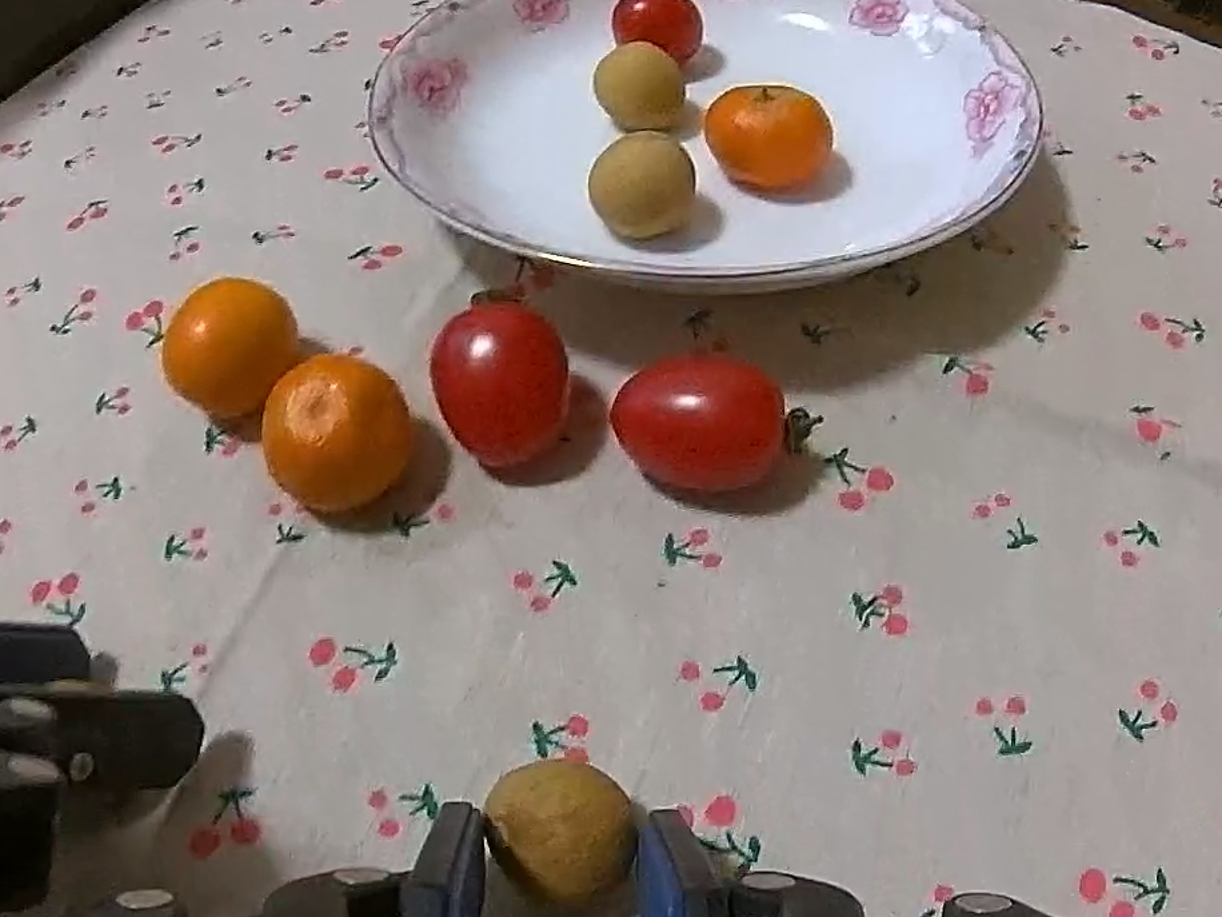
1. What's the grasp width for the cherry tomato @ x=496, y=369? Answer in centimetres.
3.0 cm
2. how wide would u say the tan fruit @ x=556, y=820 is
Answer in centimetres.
2.3 cm
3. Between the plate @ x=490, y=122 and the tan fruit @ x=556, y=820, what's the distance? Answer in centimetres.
22.2 cm
